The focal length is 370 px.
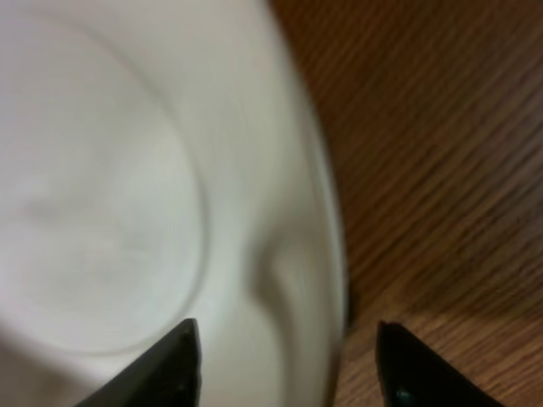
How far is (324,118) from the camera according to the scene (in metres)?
0.10

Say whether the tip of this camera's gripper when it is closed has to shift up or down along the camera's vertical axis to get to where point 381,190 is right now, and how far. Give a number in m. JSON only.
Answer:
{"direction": "up", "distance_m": 0.038}

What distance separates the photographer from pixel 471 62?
0.273 ft

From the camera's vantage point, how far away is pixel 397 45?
8.6cm

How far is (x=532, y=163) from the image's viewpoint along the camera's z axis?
0.09 metres

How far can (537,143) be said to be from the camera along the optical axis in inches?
3.32

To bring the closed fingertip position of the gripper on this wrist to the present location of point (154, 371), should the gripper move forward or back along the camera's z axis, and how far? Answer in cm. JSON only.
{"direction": "back", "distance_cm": 2.8}

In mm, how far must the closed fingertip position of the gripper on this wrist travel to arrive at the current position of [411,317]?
36

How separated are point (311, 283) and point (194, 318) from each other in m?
0.05

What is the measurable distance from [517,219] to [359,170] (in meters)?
0.04

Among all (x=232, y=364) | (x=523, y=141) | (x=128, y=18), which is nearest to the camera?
(x=523, y=141)

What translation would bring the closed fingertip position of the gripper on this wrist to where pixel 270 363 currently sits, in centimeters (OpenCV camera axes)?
(-0.7, 2.1, 3.4)

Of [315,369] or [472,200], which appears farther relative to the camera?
[315,369]

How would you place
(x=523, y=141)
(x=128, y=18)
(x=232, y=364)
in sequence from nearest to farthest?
1. (x=523, y=141)
2. (x=128, y=18)
3. (x=232, y=364)

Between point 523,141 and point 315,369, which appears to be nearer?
point 523,141

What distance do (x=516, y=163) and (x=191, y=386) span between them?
95mm

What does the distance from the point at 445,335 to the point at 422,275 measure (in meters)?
0.02

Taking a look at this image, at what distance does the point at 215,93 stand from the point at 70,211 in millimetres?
71

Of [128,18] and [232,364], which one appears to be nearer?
[128,18]

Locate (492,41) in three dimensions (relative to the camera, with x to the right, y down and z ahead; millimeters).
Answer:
(52, -38, 81)

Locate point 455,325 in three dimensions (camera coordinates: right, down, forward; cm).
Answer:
(5.4, 3.5, 10.3)

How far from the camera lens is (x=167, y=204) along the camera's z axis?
123mm

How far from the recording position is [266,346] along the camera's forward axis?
0.13m

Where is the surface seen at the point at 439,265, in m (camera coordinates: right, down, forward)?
(0.047, 0.017, 0.099)

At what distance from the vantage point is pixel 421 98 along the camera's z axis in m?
0.09

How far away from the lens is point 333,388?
119 millimetres

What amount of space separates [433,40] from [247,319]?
101 millimetres
